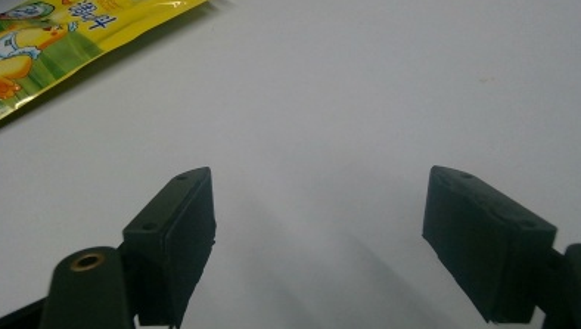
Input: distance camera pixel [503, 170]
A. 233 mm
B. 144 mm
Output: B
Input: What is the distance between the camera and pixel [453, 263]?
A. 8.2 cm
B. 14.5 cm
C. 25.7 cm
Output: A
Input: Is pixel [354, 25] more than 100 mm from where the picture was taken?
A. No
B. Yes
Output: B
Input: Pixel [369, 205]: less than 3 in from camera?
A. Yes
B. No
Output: B
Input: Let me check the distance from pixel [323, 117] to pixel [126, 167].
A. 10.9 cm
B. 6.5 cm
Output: A
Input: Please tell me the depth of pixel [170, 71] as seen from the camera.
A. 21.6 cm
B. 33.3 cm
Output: A
